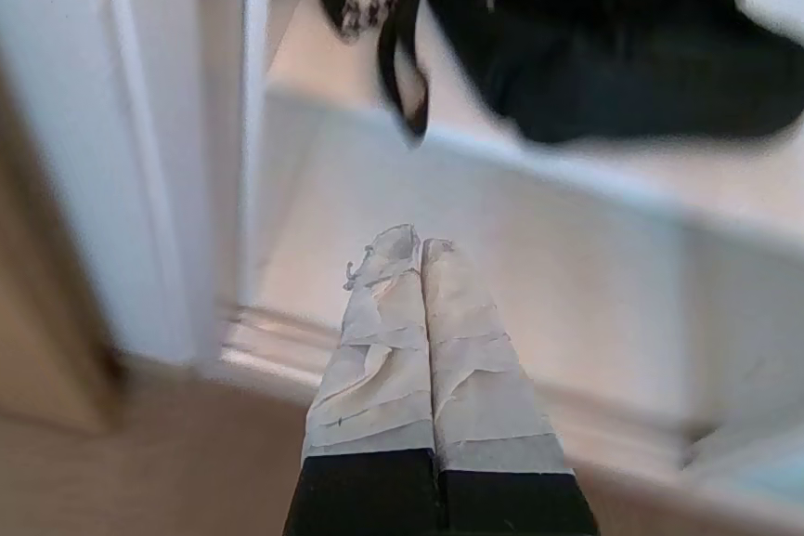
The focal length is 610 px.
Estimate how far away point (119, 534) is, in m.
0.806
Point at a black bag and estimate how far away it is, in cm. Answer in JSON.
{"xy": [609, 45], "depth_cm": 46.1}
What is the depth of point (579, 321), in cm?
102.7
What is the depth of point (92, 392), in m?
0.698
